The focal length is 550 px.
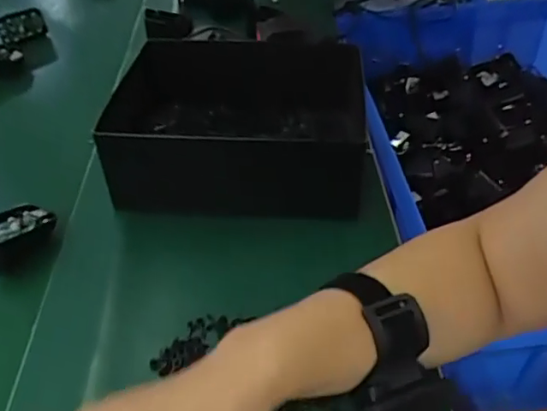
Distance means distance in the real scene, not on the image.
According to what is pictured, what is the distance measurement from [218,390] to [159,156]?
0.850 feet

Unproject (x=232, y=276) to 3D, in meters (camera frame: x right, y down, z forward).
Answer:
(-0.043, 0.075, 0.578)

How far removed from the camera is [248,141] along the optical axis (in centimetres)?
44.6

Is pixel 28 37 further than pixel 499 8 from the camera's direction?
No

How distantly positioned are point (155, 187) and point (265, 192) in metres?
0.099

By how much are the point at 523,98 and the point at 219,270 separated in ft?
1.832

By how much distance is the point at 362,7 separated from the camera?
0.918m

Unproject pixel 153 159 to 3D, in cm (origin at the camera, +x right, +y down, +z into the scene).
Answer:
(-10.3, -3.9, 46.7)

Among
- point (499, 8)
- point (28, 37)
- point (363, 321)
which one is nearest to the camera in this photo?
point (363, 321)

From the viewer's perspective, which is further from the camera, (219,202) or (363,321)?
(219,202)

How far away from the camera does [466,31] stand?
86.2 centimetres

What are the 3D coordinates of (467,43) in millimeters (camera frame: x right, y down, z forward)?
(308, -257, 872)

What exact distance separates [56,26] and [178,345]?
5.160 feet

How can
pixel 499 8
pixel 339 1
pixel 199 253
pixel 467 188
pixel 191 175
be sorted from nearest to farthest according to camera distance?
pixel 191 175 < pixel 199 253 < pixel 467 188 < pixel 499 8 < pixel 339 1

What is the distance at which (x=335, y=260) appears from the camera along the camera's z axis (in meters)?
0.547

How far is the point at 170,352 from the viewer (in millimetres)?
394

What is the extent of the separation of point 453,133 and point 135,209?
1.613 ft

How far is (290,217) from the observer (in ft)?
1.660

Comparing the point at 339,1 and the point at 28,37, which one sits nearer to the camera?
the point at 28,37

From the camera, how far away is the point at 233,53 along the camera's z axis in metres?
0.598

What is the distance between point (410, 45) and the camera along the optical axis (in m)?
0.838

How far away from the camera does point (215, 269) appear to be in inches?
22.49

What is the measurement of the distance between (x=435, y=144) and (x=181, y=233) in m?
0.425
